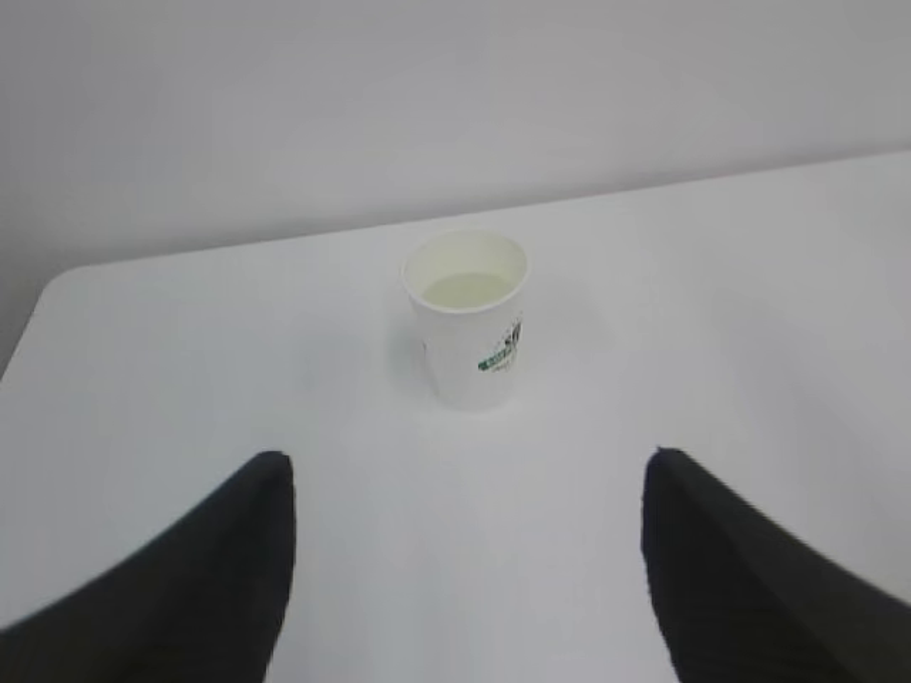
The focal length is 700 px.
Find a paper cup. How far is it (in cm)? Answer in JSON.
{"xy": [469, 320], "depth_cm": 41.8}
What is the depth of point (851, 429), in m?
0.472
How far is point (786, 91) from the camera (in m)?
0.664
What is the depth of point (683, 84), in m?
0.642
